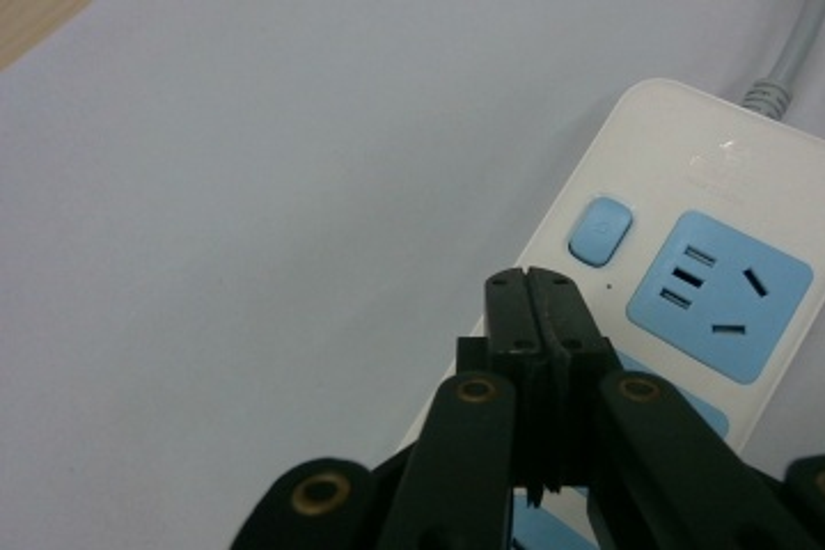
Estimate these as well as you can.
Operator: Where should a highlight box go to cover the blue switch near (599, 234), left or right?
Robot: right
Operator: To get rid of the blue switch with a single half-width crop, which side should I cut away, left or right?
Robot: right
